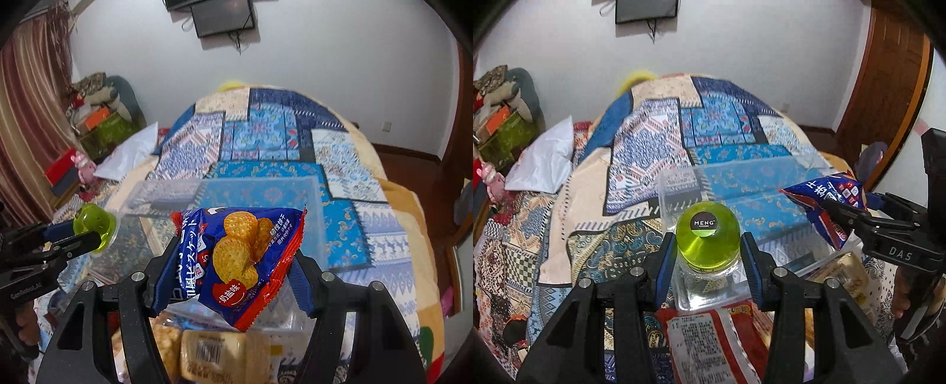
I'd like the distance from the camera to pixel (106, 288). Tell me briefly.
6.7 cm, roughly.
Tell me if pixel (280, 219) is nearer to the camera than 4.5 cm. True or false?
False
Note to self: check how much farther pixel (125, 201) is from the camera than pixel (262, 188). Answer in a sentence.
Pixel (125, 201) is farther by 7.4 cm.
How far is pixel (382, 196) from me, looking through this camera? Answer in a sentence.
It's roughly 23.8 cm from the lens.
What distance separates pixel (262, 188) from pixel (125, 201)? Tell me briefly.
Roughly 30.3 cm.
